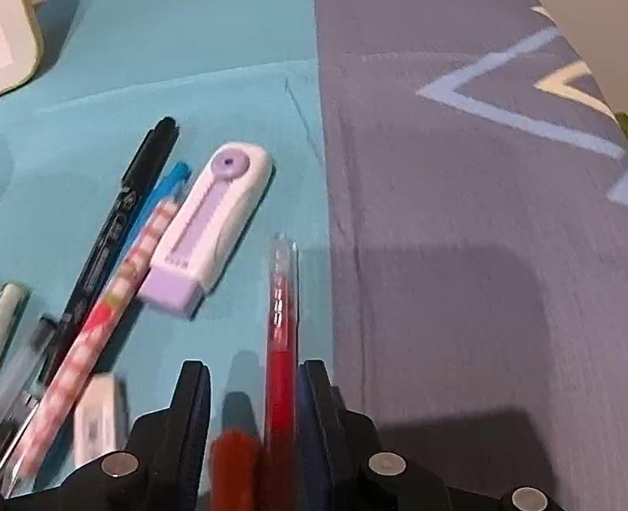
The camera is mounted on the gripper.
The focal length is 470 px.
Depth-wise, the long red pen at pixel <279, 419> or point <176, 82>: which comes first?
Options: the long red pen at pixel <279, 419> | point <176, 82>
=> the long red pen at pixel <279, 419>
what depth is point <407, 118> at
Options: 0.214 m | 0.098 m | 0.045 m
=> 0.214 m
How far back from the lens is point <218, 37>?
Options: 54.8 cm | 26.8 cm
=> 26.8 cm
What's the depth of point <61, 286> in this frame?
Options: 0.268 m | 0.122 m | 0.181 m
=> 0.181 m
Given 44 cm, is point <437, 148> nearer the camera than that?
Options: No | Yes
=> Yes
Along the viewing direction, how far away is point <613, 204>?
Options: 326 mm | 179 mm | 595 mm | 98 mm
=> 179 mm
